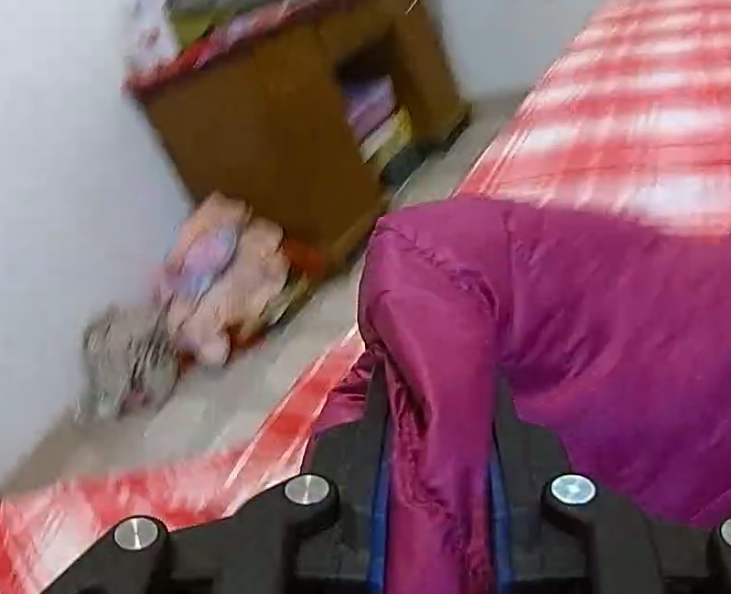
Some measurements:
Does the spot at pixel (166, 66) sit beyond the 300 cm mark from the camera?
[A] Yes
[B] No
B
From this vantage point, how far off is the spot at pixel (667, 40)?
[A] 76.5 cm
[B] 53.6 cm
A
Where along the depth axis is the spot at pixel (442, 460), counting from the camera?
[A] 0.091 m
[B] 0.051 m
A
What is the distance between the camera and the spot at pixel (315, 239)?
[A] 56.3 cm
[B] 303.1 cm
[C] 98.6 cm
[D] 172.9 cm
D
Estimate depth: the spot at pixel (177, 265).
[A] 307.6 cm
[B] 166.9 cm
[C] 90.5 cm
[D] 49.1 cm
B
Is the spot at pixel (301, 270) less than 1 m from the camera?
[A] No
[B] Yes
A
